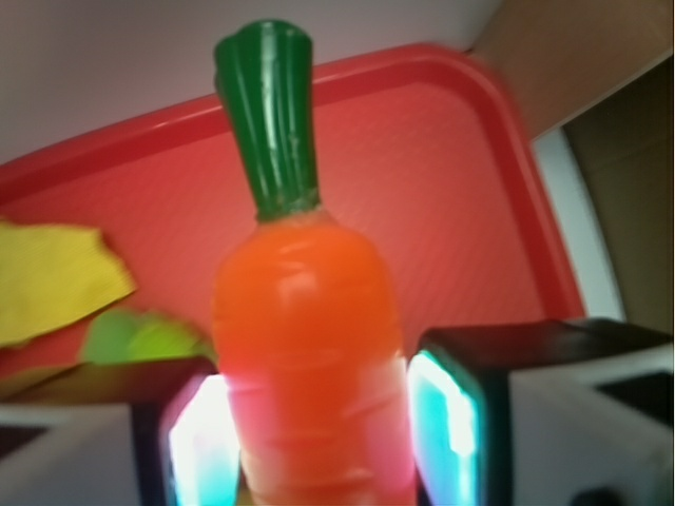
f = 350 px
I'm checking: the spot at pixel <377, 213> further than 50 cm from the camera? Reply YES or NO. NO
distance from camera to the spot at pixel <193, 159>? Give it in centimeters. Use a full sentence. The spot at pixel <193, 159> appears at a camera distance of 20.3 cm.
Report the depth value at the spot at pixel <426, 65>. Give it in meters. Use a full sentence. The camera sees the spot at pixel <426, 65> at a depth of 0.201 m.
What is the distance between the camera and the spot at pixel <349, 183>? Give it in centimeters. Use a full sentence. The spot at pixel <349, 183> is at a depth of 20.6 cm.
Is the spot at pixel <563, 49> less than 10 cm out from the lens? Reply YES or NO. NO
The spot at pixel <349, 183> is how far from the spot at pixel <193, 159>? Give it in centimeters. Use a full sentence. Measured in 3D, the distance from the spot at pixel <193, 159> to the spot at pixel <349, 183> is 9.3 cm.
